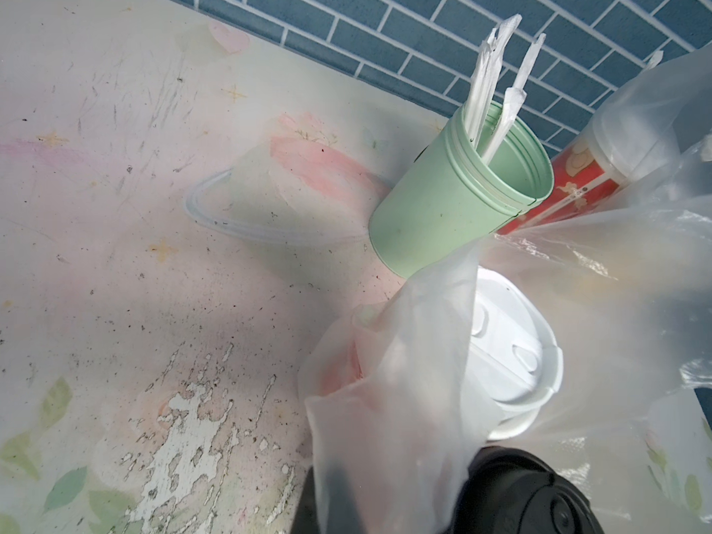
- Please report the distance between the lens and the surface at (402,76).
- 57.3 centimetres
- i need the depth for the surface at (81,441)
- 21.3 centimetres
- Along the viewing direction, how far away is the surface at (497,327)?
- 15.4 centimetres
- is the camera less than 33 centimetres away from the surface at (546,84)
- nope
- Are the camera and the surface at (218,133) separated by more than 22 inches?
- nope
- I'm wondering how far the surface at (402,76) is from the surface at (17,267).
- 55.4 centimetres
